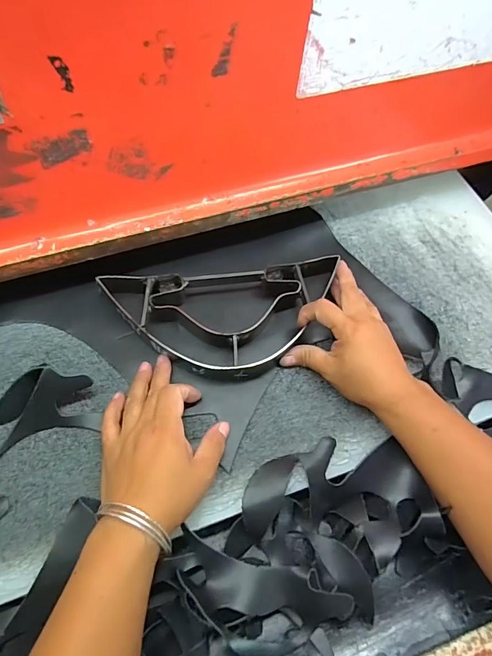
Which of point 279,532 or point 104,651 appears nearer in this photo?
point 104,651

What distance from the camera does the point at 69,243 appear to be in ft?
1.328

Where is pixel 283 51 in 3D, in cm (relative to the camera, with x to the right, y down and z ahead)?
(3.1, -22.8, 33.2)

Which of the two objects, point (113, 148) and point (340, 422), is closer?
point (113, 148)

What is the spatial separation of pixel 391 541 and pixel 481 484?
0.295 feet

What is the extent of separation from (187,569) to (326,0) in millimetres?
472

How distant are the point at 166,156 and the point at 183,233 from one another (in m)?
0.084

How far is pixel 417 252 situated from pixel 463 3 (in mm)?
252

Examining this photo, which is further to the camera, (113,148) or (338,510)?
(338,510)

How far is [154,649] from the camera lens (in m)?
0.344

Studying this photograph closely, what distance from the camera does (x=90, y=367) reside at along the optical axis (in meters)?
0.419

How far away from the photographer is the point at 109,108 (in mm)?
318

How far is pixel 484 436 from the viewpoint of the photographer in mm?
358

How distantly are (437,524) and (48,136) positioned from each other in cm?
45.2

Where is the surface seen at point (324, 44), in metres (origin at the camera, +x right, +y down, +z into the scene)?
(0.066, -0.238, 0.339)

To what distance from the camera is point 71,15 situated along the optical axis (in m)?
0.259

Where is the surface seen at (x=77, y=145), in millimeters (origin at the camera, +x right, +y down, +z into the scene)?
(-140, -152, 333)

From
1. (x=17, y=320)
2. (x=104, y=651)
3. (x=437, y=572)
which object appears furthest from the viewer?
(x=17, y=320)

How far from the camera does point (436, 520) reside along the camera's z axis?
0.356 meters

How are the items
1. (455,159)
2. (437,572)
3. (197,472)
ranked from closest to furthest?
(197,472), (437,572), (455,159)

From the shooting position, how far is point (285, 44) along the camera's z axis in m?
0.328

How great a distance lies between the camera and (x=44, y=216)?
0.384m

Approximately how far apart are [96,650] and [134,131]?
1.244 ft
